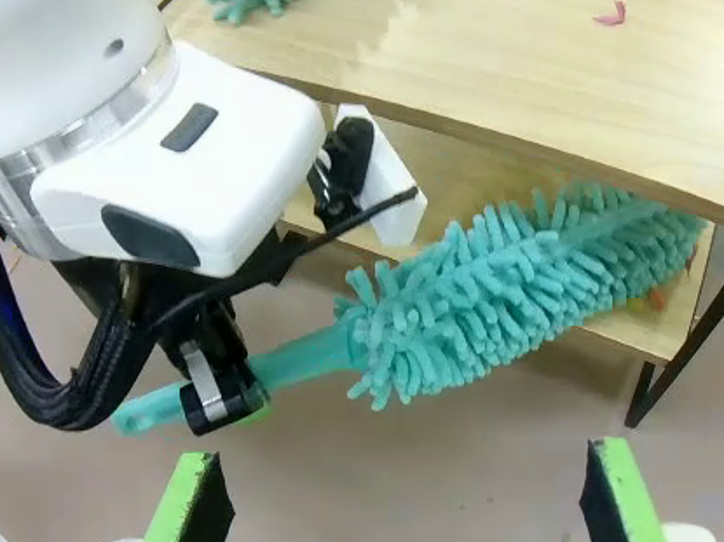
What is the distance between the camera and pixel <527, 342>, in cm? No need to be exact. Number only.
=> 38
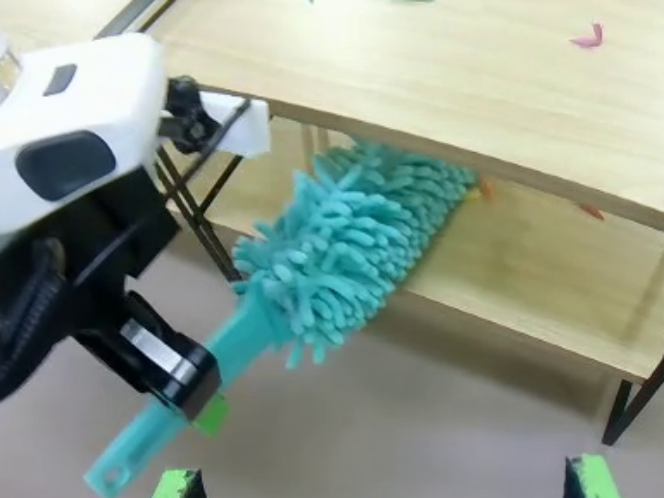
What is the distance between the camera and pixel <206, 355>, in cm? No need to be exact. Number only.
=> 26
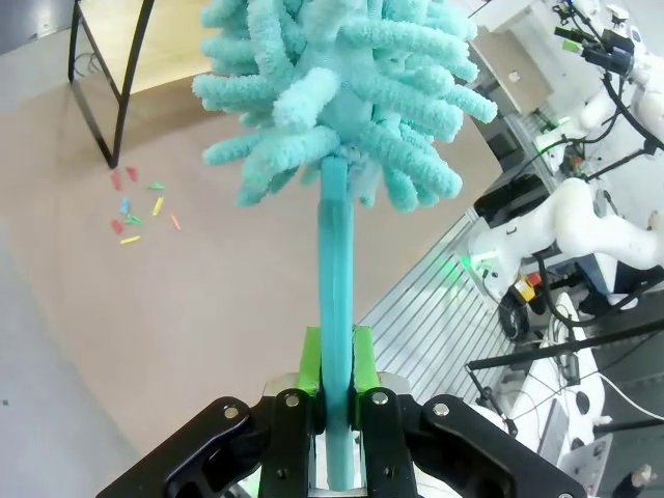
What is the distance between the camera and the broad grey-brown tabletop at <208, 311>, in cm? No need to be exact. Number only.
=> 50
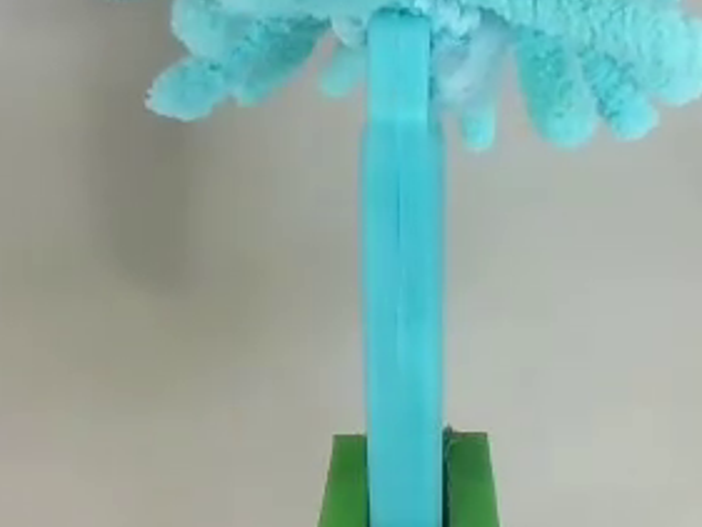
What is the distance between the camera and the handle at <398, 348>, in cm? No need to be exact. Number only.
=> 11
